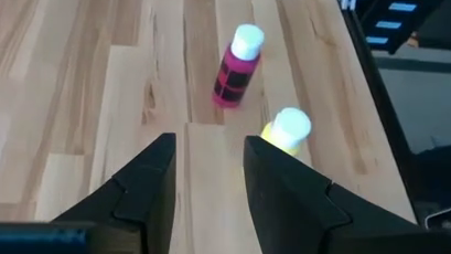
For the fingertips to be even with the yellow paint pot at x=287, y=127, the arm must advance 15.1 cm.
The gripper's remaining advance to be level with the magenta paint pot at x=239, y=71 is 23.2 cm.
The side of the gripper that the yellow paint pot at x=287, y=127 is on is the right.
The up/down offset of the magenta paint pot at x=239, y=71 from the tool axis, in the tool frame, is 4.0 cm down.
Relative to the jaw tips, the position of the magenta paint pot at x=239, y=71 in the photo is higher.
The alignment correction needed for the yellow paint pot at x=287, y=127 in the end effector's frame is 7.2 cm right and 6.1 cm down.
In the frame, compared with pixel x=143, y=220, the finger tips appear higher.
